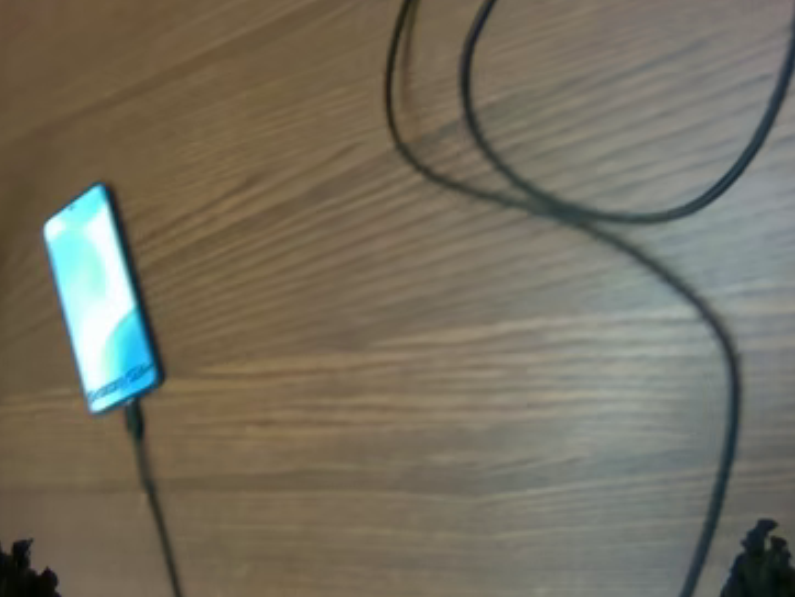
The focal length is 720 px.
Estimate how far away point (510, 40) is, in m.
0.382
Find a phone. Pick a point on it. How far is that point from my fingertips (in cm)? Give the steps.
Where the fingertips would meet: pixel (378, 585), depth: about 9.5 cm
Phone: pixel (95, 284), depth: about 52.0 cm
Ahead = object depth - fingertip depth = 52.0 - 9.5 = 42.5 cm
Right of the fingertips: about -20.8 cm
Down from the fingertips: about -6.4 cm
Total distance = sqrt(ahead^2 + right^2 + down^2) = sqrt(42.5^2 + (-20.8)^2 + (-6.4)^2) = 47.7 cm
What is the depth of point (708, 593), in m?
0.335
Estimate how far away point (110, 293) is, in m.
0.512
